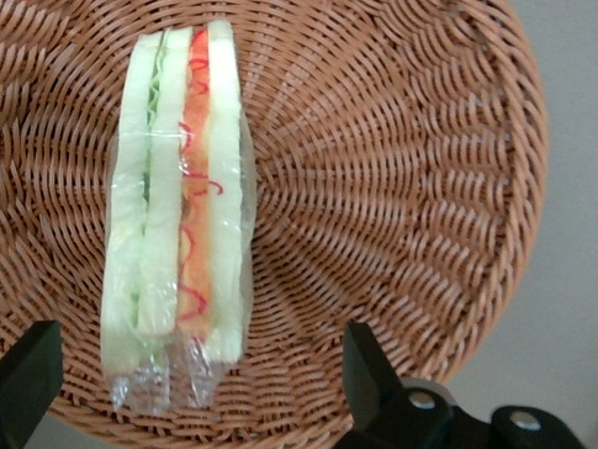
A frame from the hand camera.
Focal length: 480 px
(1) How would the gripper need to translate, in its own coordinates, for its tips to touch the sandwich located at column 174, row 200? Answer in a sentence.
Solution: I'd say 1.2 centimetres left, 4.2 centimetres up and 1.7 centimetres forward.
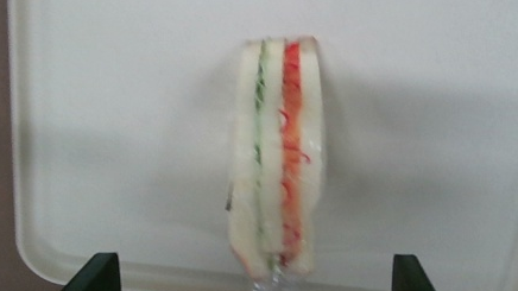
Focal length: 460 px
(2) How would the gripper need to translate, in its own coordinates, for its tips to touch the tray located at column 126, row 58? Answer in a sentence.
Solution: I'd say 9.9 centimetres left, 6.4 centimetres up and 15.6 centimetres forward.
